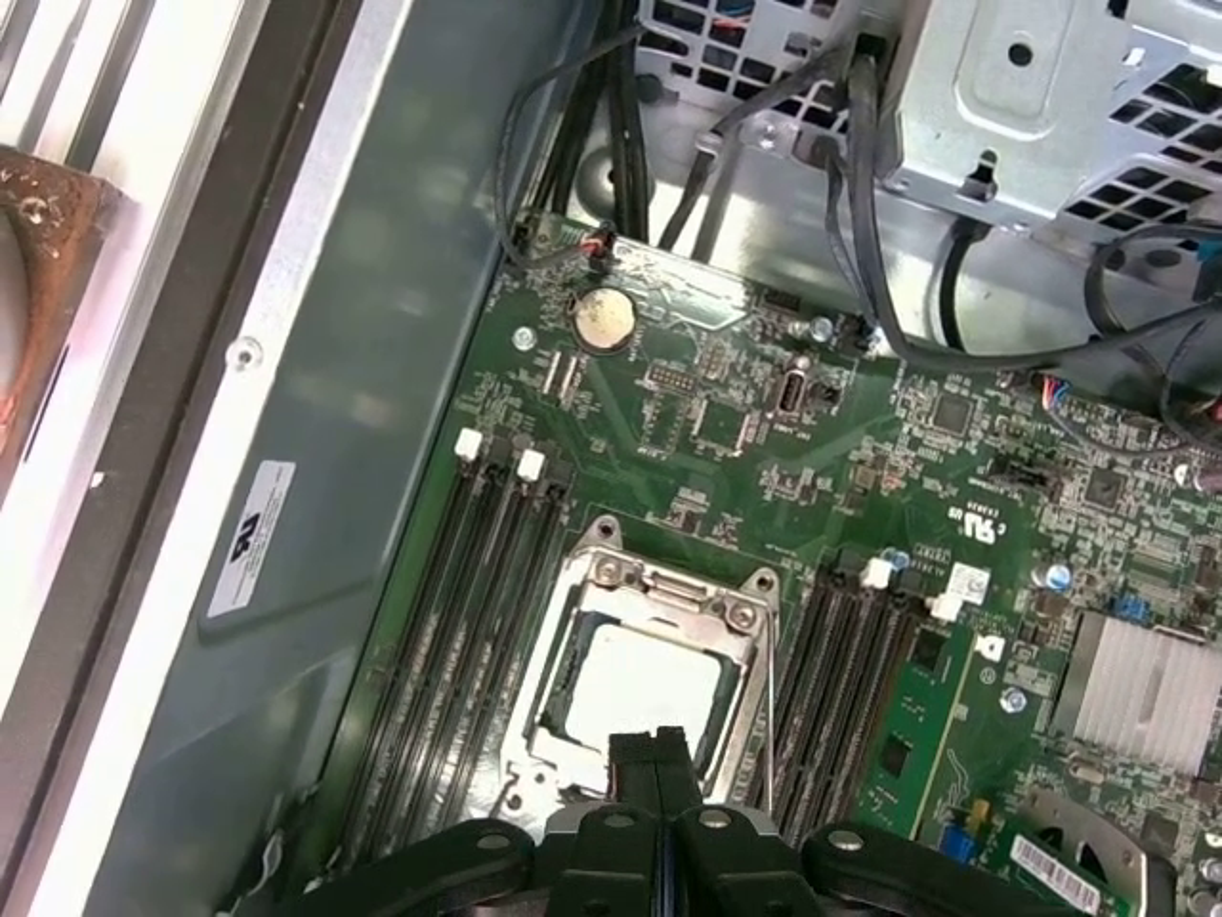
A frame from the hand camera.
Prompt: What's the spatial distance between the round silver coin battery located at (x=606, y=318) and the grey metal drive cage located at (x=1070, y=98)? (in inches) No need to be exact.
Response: 5

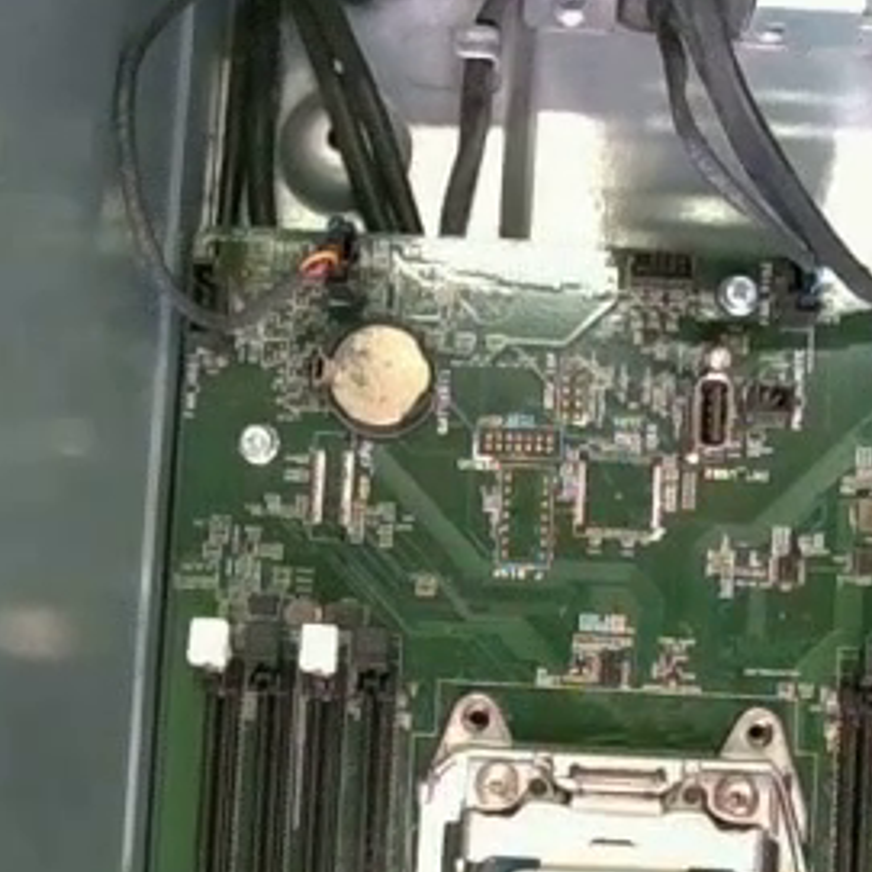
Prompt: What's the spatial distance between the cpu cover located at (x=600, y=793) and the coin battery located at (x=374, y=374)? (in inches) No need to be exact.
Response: 4

